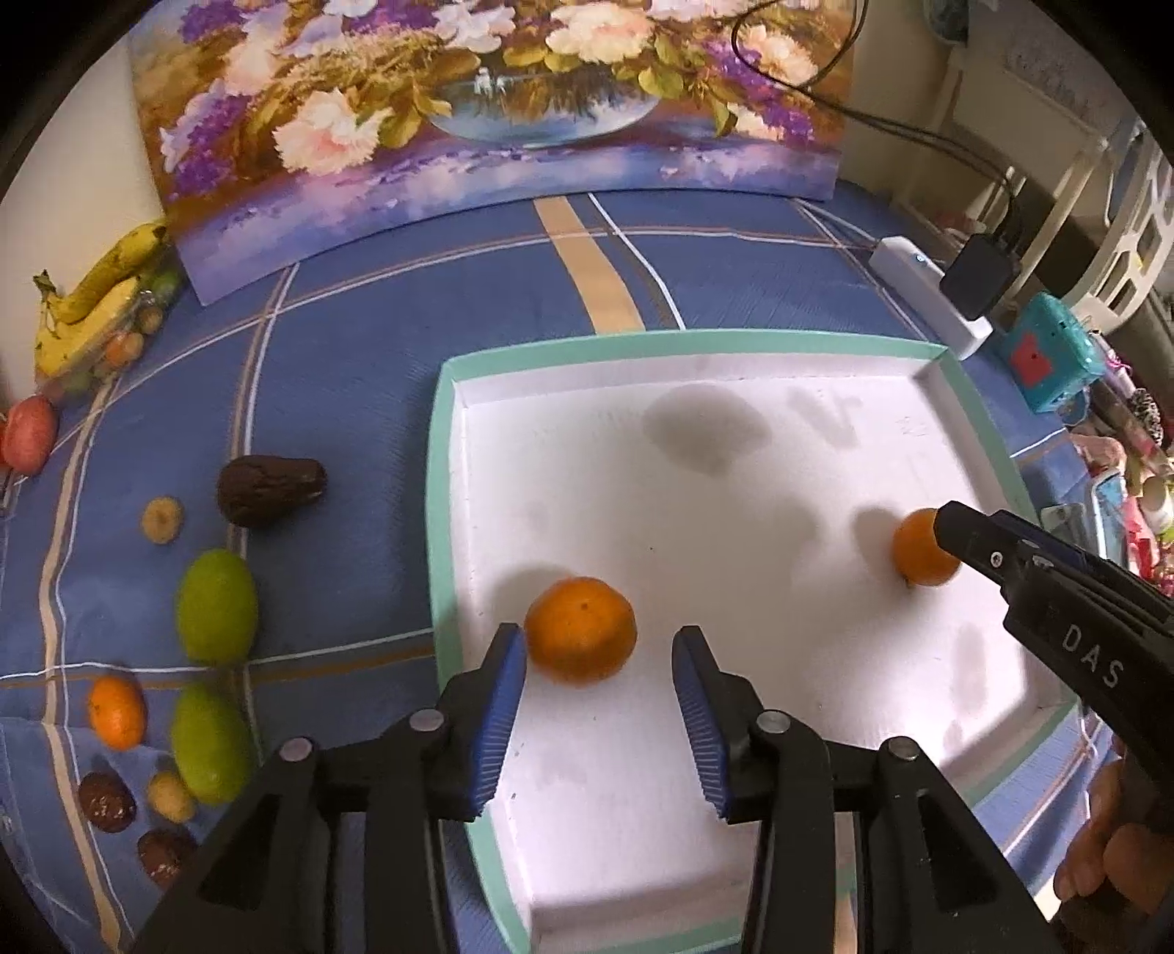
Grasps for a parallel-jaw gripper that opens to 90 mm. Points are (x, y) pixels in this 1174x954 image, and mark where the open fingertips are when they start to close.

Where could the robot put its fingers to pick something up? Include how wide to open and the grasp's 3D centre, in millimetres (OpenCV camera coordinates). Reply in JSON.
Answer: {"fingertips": [[263, 552], [288, 448]], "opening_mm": 53, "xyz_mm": [-144, -8, 167]}

